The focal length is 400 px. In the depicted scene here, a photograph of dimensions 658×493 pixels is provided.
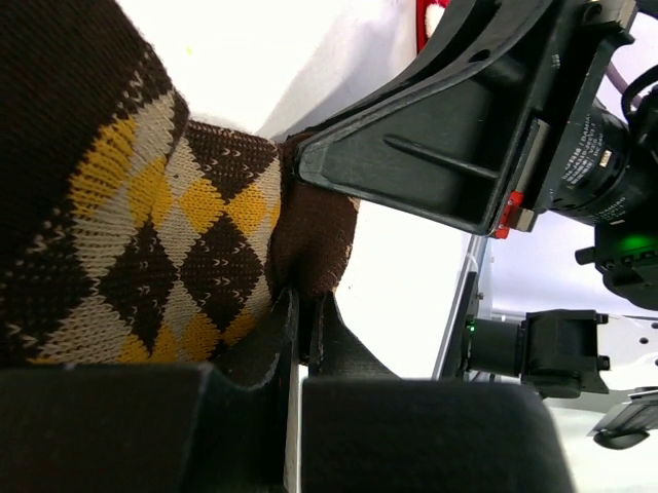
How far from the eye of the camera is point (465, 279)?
1.741 ft

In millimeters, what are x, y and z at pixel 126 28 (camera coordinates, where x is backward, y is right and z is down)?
(-62, -31, -35)

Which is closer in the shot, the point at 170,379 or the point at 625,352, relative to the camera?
the point at 170,379

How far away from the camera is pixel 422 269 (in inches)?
13.69

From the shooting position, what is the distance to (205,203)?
10.3 cm

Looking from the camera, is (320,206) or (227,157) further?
(320,206)

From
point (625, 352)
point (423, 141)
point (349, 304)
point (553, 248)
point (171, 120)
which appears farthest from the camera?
point (553, 248)

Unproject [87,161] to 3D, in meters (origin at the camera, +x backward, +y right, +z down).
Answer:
(-0.057, -0.034, -0.012)

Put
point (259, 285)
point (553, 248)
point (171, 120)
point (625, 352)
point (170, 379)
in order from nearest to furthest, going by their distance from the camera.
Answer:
point (170, 379) → point (171, 120) → point (259, 285) → point (625, 352) → point (553, 248)

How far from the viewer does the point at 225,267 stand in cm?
11.0

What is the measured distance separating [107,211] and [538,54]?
0.156 metres

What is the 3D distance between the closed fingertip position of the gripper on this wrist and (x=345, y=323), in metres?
0.075

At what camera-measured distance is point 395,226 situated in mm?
280

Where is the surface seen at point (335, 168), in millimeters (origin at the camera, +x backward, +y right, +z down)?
(-142, 3, -28)

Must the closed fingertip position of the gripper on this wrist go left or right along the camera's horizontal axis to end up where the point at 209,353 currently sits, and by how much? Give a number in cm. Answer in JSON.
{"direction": "left", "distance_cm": 2.5}

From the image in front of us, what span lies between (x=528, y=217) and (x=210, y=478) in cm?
15.5

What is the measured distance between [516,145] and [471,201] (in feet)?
0.087

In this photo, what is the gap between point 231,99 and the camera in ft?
0.433

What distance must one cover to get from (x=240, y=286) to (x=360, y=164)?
6.3 cm

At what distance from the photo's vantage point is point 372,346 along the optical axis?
0.835ft

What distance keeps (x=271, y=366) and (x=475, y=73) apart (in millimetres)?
128

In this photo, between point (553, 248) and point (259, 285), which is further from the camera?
point (553, 248)

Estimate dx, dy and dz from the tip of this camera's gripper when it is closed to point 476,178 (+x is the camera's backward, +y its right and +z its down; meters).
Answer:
(-0.011, 0.065, -0.046)

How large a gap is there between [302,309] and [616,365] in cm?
39.7

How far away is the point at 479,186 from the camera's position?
15.9 cm

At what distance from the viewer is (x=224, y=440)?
0.043m

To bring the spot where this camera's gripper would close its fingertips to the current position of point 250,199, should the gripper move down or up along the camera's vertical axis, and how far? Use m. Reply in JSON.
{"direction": "up", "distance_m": 0.032}
